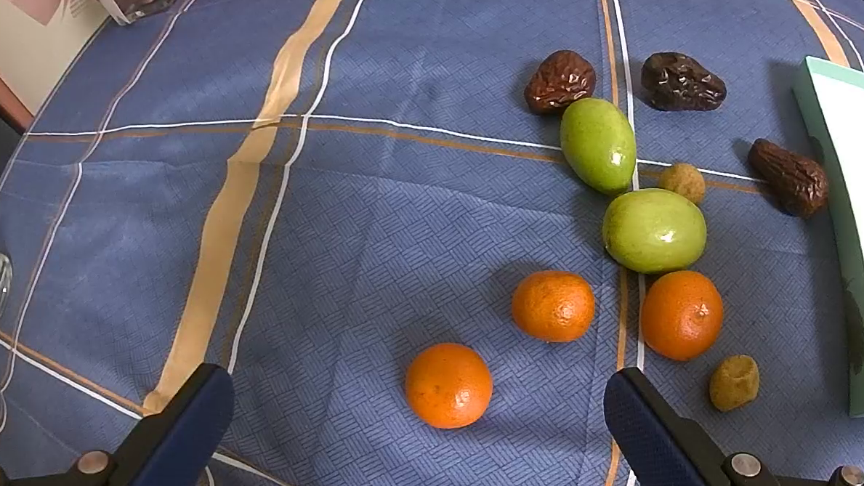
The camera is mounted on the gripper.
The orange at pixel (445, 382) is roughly 3.4 centimeters across.
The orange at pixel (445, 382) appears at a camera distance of 16.5 centimeters.
